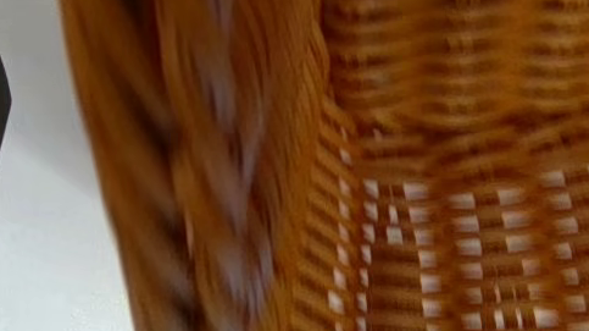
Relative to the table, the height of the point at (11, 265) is 0.000 m.
